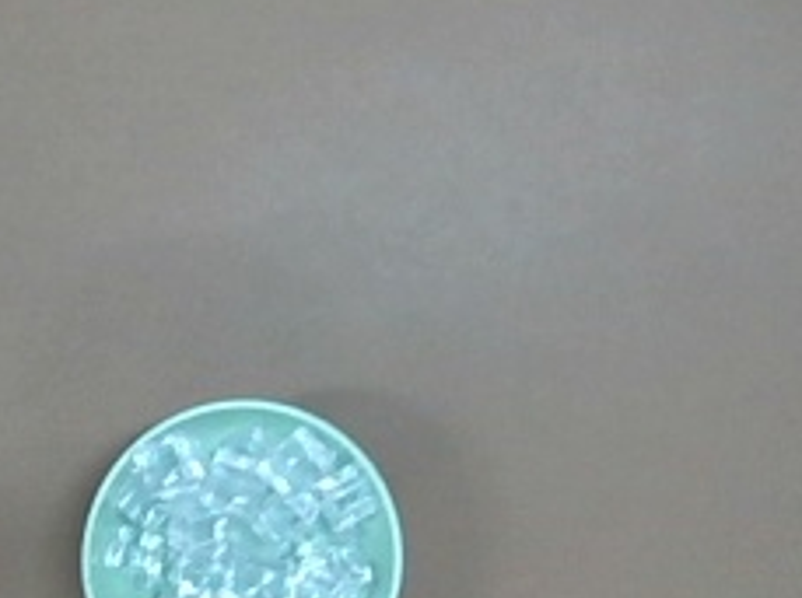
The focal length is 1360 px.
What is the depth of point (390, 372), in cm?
63.0
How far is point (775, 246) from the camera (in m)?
0.643
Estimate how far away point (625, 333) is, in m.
0.638
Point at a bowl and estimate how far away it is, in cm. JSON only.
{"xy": [106, 568], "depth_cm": 57.9}
